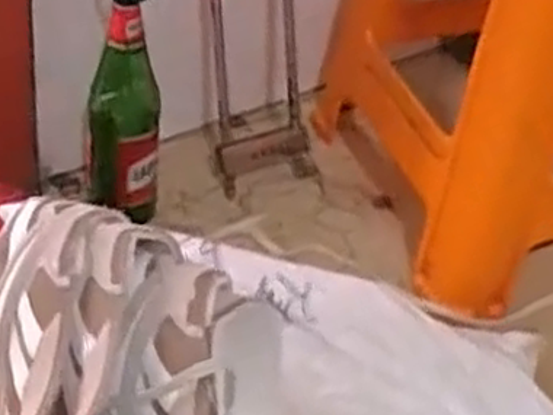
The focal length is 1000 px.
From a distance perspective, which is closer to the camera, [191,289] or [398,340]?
[191,289]

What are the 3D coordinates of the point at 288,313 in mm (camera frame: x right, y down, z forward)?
(10, 84, 815)

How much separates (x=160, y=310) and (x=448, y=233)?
402 mm

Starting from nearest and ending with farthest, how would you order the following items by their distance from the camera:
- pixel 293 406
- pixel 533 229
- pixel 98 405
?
pixel 98 405 → pixel 293 406 → pixel 533 229

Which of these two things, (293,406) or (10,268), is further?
(293,406)

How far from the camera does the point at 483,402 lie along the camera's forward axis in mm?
791

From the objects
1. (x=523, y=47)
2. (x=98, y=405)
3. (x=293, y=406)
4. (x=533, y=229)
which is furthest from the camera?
(x=533, y=229)

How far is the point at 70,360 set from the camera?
25.63 inches

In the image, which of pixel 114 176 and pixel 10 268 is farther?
pixel 114 176

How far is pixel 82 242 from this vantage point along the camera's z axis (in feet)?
2.20

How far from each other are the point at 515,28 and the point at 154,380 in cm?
44.8

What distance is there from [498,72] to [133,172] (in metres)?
0.37

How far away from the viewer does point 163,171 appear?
108.3 centimetres

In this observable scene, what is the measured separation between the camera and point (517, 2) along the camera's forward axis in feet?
2.72

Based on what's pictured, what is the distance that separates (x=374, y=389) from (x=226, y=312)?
18.8 centimetres

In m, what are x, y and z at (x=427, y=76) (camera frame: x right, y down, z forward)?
(0.205, -0.178, 1.343)

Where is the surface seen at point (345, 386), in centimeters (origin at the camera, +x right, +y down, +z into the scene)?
(5.4, 13.7, 78.9)

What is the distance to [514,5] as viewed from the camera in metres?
0.83

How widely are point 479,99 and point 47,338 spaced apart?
45.4 centimetres

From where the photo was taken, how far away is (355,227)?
1110 mm

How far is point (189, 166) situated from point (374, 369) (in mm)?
375

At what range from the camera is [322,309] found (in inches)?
32.30

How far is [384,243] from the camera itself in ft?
3.62
